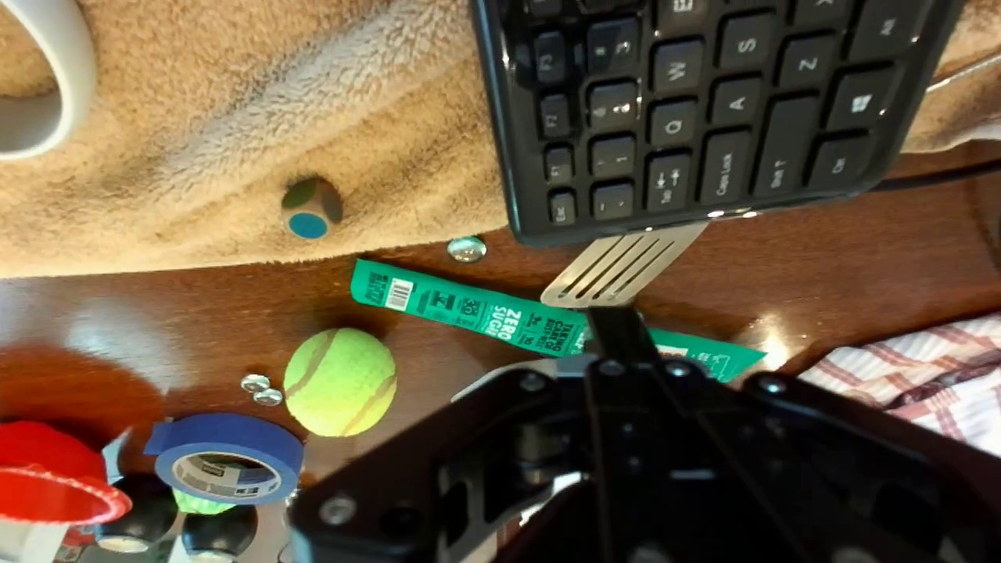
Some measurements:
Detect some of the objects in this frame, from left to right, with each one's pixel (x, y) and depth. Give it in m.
- white mug: [30, 127]; 0.209 m
- red plastic cup: [48, 475]; 0.405 m
- beige towel: [196, 129]; 0.224 m
- blue tape roll: [229, 458]; 0.493 m
- wooden cube: [311, 206]; 0.239 m
- yellow tennis ball: [339, 381]; 0.311 m
- green snack wrapper: [525, 324]; 0.320 m
- black keyboard: [611, 117]; 0.176 m
- metal slotted spatula: [611, 270]; 0.278 m
- striped cloth: [945, 379]; 0.383 m

